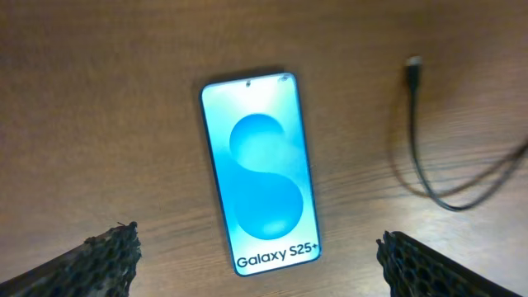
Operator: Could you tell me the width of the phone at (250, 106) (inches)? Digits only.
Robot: 2.9
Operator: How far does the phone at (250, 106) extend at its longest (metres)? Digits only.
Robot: 0.158
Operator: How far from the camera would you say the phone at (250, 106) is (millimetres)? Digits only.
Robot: 208
